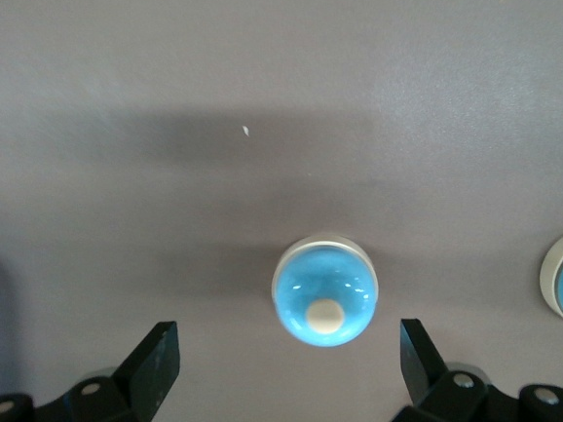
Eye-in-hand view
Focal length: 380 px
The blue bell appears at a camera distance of 0.200 meters.
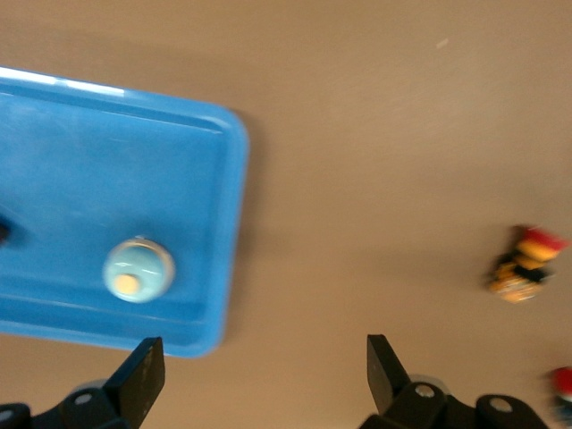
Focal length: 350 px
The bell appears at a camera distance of 0.328 meters.
